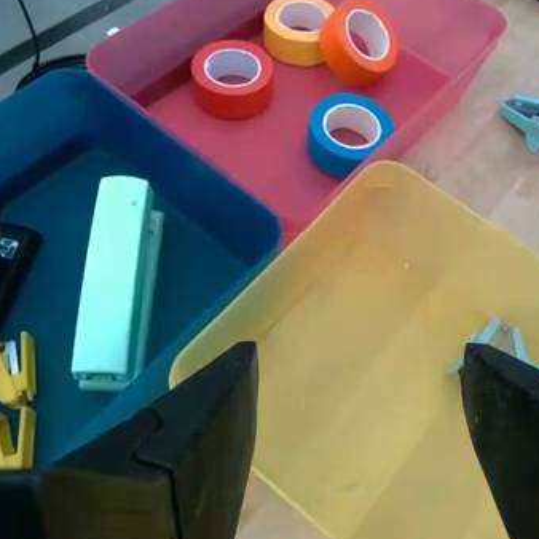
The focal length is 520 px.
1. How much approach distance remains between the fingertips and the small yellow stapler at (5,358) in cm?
14.7
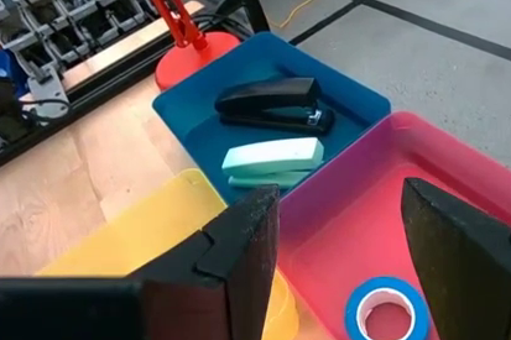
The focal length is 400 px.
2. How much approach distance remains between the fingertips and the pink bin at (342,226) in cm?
23.2
